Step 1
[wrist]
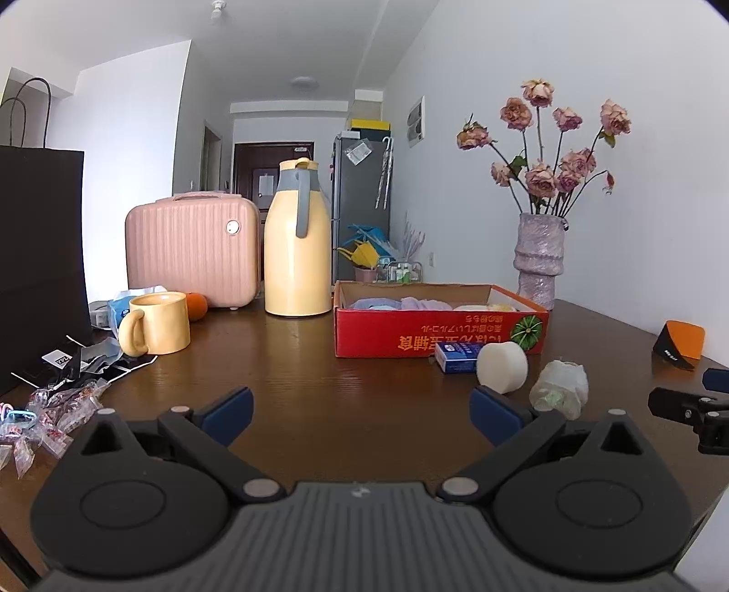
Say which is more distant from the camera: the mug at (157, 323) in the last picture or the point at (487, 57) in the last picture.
Farther: the point at (487, 57) in the last picture
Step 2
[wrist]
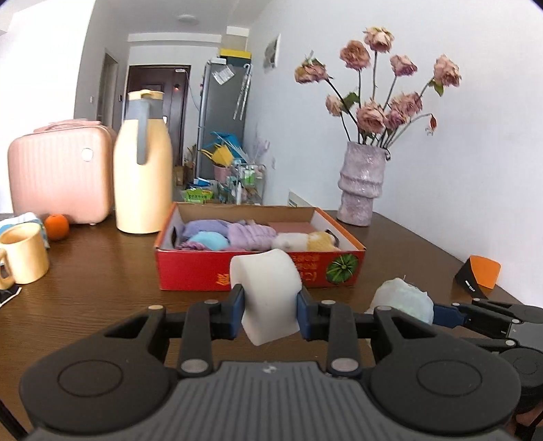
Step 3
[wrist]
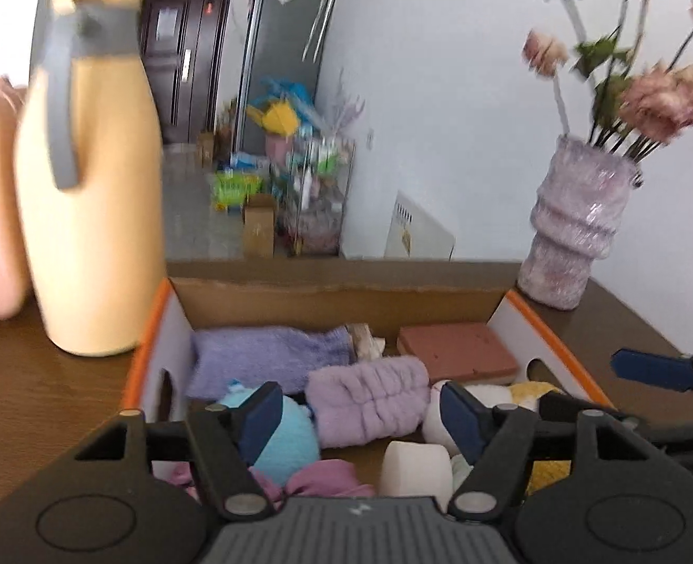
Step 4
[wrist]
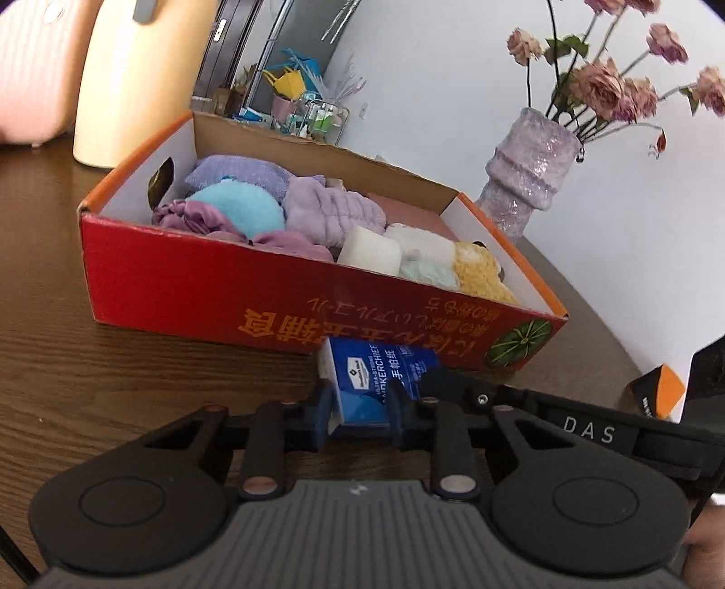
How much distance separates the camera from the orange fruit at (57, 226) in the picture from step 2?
That's 0.41 meters.
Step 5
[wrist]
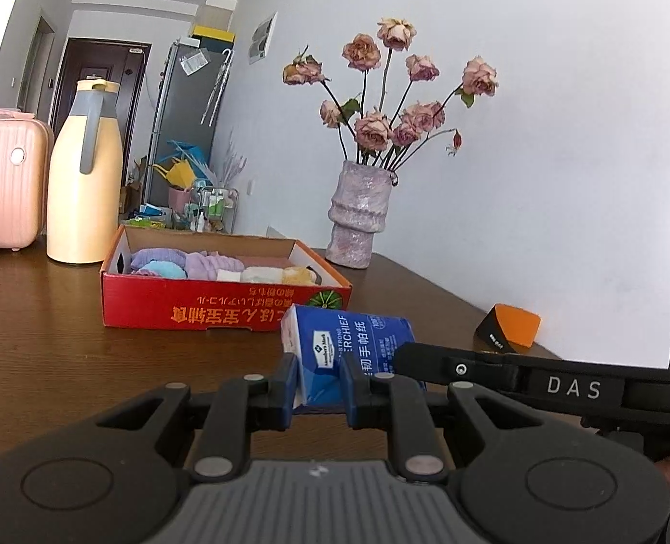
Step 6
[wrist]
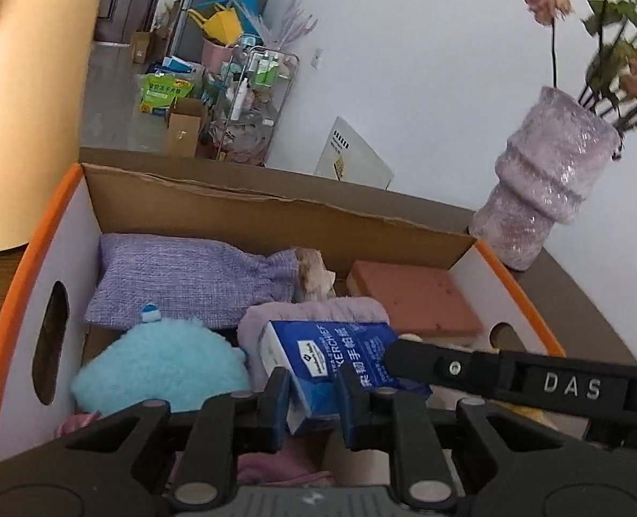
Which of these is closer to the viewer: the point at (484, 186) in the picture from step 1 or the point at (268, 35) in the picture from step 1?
The point at (484, 186) in the picture from step 1 is closer.
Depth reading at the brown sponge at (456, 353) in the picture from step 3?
0.34 meters or so.
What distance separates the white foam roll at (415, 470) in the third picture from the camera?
About 0.20 meters from the camera.
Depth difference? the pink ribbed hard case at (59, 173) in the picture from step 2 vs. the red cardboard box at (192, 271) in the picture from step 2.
Close to 0.09 meters.
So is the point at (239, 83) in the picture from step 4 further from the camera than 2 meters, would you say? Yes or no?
Yes.
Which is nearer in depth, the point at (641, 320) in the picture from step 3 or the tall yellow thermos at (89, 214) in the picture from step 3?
The tall yellow thermos at (89, 214) in the picture from step 3 is in front.
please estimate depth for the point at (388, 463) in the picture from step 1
Close to 0.26 meters.
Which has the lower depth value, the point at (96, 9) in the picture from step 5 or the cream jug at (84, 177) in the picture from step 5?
The cream jug at (84, 177) in the picture from step 5 is closest.
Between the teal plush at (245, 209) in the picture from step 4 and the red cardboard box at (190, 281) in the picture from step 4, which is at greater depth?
The teal plush is further away.
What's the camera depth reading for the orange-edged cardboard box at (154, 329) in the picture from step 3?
0.25 meters from the camera.
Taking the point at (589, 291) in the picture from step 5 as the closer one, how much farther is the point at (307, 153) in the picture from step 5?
by 0.95 meters
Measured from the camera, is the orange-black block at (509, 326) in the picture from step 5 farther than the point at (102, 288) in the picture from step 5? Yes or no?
Yes.
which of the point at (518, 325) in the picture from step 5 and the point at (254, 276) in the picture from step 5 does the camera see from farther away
The point at (518, 325) in the picture from step 5.
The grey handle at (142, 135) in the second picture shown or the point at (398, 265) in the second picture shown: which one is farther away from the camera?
I'd go with the point at (398, 265) in the second picture shown.
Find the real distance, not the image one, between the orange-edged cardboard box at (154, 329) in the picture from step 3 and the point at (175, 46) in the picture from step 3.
roughly 4.53 meters
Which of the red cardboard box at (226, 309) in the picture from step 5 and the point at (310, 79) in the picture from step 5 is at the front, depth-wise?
That would be the red cardboard box at (226, 309) in the picture from step 5.
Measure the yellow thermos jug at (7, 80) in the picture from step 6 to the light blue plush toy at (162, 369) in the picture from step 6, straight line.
~0.19 meters
